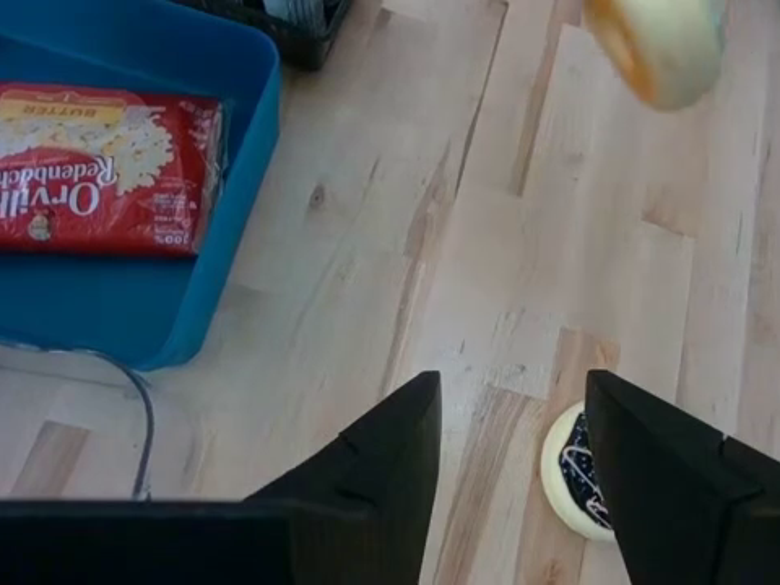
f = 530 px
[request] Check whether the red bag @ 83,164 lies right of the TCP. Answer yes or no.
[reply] no
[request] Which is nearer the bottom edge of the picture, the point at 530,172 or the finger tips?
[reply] the finger tips
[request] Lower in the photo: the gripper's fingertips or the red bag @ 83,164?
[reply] the gripper's fingertips
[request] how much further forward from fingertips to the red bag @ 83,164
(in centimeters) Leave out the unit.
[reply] 18.8
